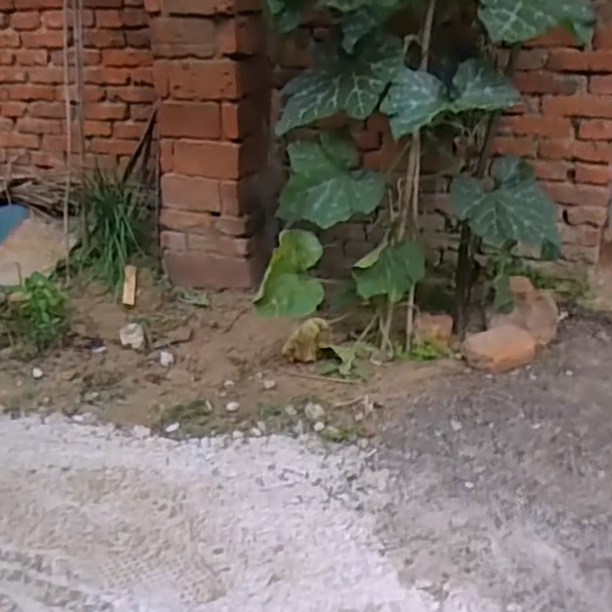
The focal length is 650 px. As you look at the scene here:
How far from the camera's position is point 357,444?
151.7 cm

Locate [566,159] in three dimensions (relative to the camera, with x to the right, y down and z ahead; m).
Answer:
(0.878, -0.494, 2.193)

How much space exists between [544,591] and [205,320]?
134.8 centimetres

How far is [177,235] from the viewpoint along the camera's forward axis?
7.724 feet

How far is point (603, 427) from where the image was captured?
1.59 metres

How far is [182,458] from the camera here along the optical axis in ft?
4.86

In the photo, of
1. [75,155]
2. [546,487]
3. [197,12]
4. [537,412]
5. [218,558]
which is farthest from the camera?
[75,155]

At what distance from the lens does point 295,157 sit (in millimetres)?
1724

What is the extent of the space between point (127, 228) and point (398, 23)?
1182mm

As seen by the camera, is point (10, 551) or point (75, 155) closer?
point (10, 551)

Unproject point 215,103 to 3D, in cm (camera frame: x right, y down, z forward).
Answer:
(-30.1, -67.1, 215.0)

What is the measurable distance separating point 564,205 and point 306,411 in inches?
49.07

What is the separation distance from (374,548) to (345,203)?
2.828ft

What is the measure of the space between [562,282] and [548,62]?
0.75 meters

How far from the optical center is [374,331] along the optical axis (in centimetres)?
194.6

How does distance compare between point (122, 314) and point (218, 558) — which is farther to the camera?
point (122, 314)

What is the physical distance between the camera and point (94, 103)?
8.580ft

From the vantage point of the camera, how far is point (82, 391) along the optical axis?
1.77 metres

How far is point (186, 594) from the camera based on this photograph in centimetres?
112.3

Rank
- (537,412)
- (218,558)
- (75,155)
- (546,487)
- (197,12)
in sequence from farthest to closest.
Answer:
(75,155) > (197,12) > (537,412) > (546,487) > (218,558)

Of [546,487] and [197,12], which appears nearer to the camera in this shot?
[546,487]

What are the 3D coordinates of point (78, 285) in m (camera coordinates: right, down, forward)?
(-0.843, -0.074, 2.408)

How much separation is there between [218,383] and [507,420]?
0.77m
